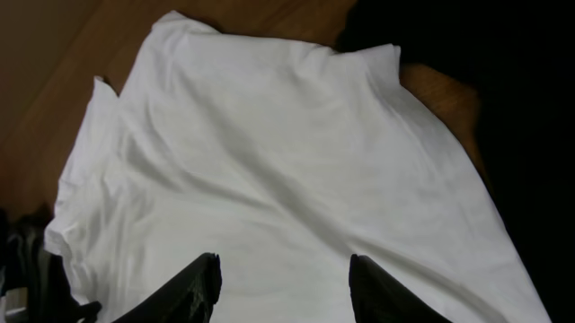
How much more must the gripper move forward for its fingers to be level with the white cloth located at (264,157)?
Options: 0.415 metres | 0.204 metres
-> 0.204 metres
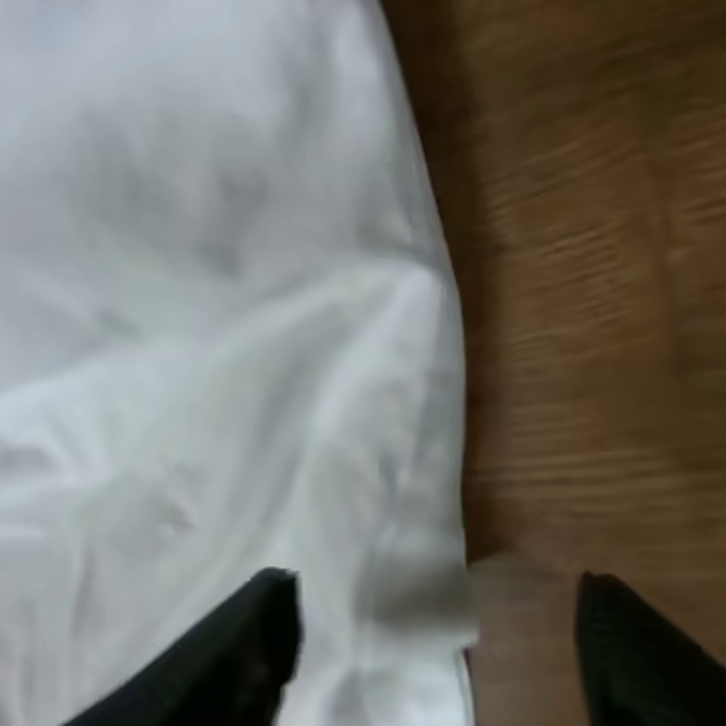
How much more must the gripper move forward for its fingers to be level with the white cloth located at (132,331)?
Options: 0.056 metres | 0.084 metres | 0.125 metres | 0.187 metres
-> 0.084 metres
